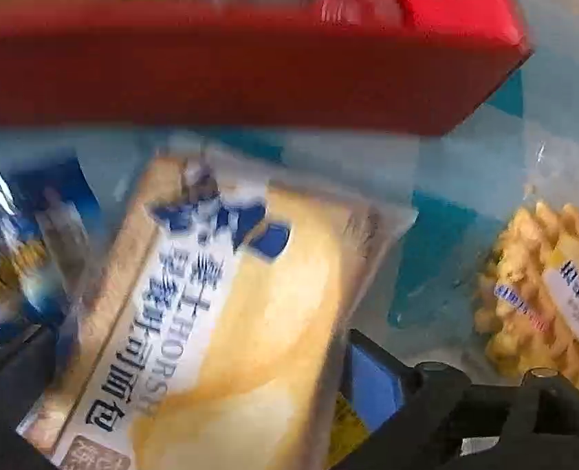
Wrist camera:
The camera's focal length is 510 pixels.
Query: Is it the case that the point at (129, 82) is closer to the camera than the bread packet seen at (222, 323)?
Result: nope
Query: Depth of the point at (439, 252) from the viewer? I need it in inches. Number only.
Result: 8.0
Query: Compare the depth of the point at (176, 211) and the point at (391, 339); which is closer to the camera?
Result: point at (176, 211)
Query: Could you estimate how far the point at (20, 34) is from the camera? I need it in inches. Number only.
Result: 4.7
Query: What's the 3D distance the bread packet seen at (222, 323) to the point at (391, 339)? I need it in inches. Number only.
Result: 3.5
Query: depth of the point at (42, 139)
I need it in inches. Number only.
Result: 7.0
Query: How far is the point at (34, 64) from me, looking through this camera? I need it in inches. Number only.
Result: 5.3
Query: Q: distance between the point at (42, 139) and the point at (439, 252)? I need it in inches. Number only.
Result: 6.4
